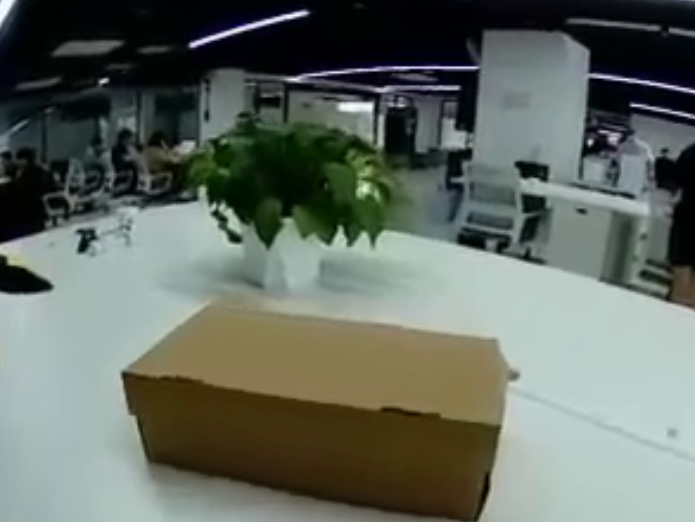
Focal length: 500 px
Prompt: How far from the camera would you say the surface at column 546, row 516 is?
Response: About 328 millimeters

Prompt: I need to know: is the surface at column 423, row 262 nearer the camera than the surface at column 126, row 349 is? (yes/no)
Response: No

Prompt: Quick one: depth of the surface at column 525, row 475?
Response: About 381 millimeters

Prompt: Range to the surface at column 131, row 297?
Response: About 838 millimeters

